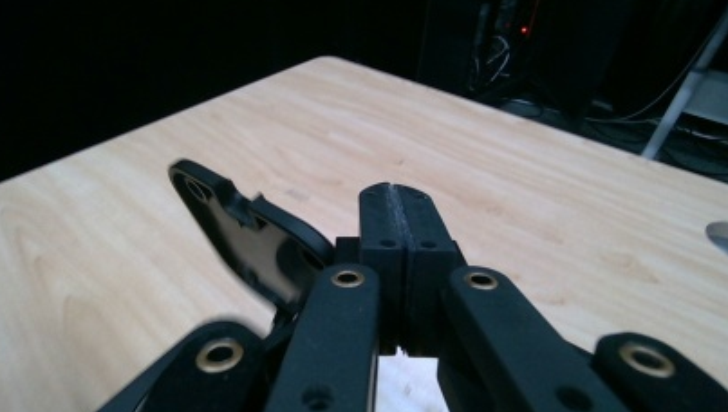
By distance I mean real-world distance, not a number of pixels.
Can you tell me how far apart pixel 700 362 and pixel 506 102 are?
5.520 feet

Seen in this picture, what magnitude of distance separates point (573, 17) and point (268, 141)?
4.642ft

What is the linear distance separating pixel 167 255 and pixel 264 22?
2.743 feet

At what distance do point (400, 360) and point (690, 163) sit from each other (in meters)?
1.824

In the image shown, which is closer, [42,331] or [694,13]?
[42,331]

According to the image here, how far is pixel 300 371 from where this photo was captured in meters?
0.051

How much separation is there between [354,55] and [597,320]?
118.8 centimetres

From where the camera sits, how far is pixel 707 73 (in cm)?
124.4

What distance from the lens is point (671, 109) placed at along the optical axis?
4.342 feet

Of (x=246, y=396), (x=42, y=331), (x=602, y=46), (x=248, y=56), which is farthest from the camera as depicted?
(x=602, y=46)

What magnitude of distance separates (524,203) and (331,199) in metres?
0.174

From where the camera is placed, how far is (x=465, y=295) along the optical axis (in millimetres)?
68

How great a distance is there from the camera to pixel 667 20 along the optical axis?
1.420 meters

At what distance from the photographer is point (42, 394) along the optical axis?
0.734 feet

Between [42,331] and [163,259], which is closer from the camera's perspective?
[42,331]

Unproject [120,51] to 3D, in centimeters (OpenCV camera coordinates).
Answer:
(-46.3, -29.4, 73.3)

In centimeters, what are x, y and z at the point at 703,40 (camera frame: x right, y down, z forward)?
(117.0, -57.0, 135.8)

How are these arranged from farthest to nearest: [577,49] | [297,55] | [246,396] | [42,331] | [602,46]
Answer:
1. [577,49]
2. [602,46]
3. [297,55]
4. [42,331]
5. [246,396]

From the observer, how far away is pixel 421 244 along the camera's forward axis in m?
0.080

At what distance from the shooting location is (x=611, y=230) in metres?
0.330

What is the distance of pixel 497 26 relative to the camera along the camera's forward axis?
1.620 meters

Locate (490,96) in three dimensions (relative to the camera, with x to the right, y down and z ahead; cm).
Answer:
(55.2, -47.8, 171.6)

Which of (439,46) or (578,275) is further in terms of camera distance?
(439,46)
